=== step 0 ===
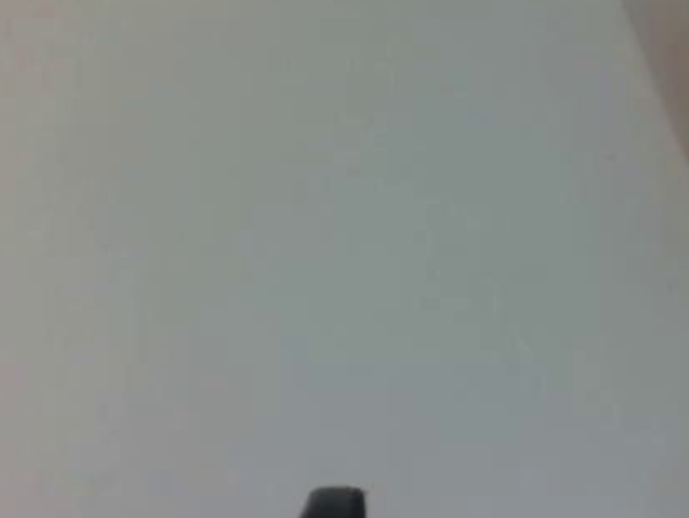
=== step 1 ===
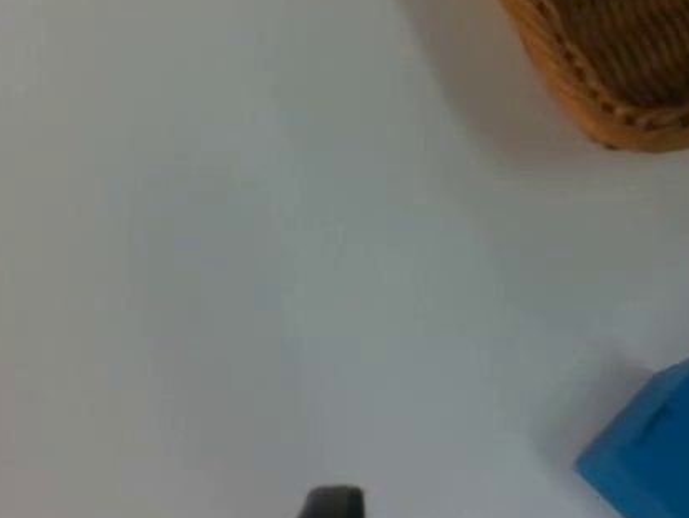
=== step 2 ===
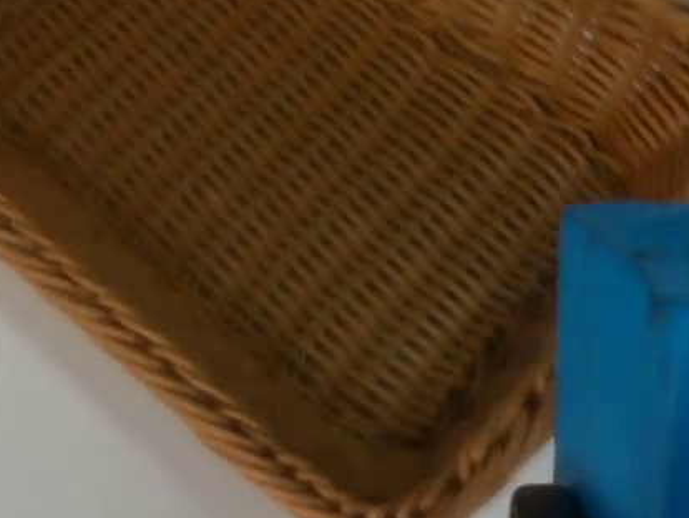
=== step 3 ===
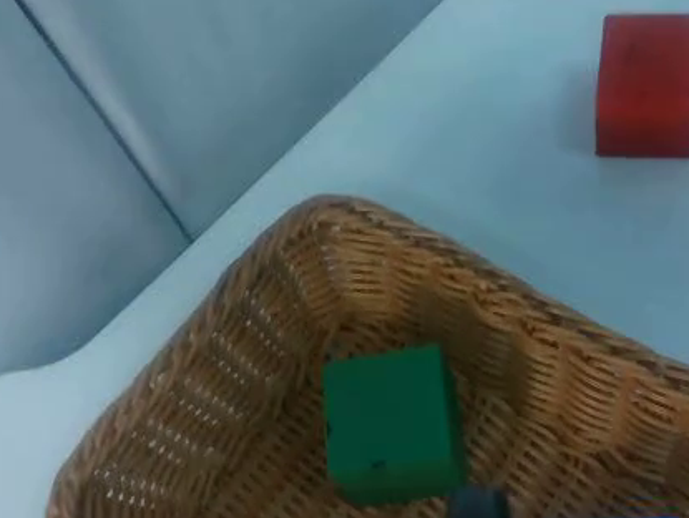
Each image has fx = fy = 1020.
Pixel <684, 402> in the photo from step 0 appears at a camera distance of 451 millimetres.
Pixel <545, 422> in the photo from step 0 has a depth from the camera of 450 millimetres.
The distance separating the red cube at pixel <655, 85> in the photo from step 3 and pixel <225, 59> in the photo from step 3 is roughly 214 millimetres.
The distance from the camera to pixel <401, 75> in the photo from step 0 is 615 millimetres.
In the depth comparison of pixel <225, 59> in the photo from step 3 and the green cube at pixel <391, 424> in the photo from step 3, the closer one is the green cube at pixel <391, 424> in the photo from step 3.
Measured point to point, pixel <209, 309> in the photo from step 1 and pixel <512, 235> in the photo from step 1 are 118 millimetres apart.
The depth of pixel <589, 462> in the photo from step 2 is 103 millimetres.
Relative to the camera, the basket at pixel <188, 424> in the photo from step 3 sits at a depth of 445 millimetres.
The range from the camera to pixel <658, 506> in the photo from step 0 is 420 millimetres.
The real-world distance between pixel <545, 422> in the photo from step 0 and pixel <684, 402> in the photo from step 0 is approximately 64 millimetres.
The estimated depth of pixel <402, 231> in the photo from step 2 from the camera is 353 millimetres.
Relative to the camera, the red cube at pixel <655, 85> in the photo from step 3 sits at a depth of 462 millimetres.
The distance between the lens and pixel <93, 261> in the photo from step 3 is 538 millimetres.
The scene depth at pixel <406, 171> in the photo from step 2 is 362 millimetres.
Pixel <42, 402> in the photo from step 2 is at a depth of 355 millimetres.
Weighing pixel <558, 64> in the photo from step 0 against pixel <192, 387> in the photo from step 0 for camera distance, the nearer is pixel <192, 387> in the photo from step 0.
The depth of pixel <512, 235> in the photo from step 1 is 389 millimetres.
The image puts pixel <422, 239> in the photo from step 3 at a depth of 432 millimetres.
